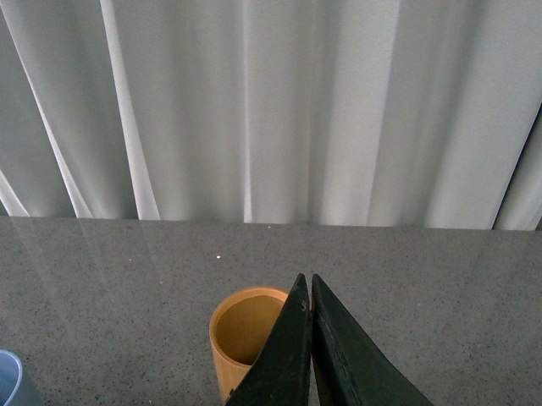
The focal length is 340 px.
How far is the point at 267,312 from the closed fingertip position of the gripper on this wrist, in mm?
224

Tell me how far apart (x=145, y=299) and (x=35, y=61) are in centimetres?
36.6

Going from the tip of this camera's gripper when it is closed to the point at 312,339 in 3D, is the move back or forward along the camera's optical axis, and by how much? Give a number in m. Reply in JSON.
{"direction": "back", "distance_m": 0.017}

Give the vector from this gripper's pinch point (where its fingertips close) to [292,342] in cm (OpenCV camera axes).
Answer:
(-0.3, 0.6, -2.9)

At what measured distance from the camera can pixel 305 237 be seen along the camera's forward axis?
592 mm

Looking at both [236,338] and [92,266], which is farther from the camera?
[92,266]

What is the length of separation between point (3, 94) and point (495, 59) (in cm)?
73.9

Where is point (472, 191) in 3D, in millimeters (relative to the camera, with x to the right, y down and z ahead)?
(346, -27, 574)

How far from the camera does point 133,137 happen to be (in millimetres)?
530

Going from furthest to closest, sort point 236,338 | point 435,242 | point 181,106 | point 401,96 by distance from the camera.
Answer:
1. point 435,242
2. point 181,106
3. point 401,96
4. point 236,338

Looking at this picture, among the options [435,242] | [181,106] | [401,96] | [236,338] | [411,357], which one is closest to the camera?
[236,338]

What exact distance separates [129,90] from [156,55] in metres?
0.063

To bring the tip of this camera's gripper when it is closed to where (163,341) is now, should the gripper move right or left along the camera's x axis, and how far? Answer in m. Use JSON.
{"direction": "left", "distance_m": 0.140}

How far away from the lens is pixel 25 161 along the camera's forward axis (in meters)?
0.594

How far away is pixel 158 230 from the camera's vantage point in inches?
24.08

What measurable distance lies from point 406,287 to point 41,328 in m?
0.500

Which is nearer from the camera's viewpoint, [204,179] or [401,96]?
[401,96]

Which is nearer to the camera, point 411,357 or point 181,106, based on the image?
point 411,357

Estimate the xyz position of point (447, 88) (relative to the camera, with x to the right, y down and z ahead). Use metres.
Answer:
(0.263, -0.178, 0.499)

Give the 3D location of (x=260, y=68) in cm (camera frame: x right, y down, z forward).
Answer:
(-1.5, -19.4, 46.7)

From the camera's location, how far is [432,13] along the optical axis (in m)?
0.436

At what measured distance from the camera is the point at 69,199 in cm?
65.5

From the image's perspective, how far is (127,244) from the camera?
1.899ft

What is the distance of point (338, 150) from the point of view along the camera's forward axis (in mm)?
549

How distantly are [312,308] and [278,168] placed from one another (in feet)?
1.608

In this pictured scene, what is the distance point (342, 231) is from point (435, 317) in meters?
0.214

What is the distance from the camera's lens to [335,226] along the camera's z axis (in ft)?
2.034
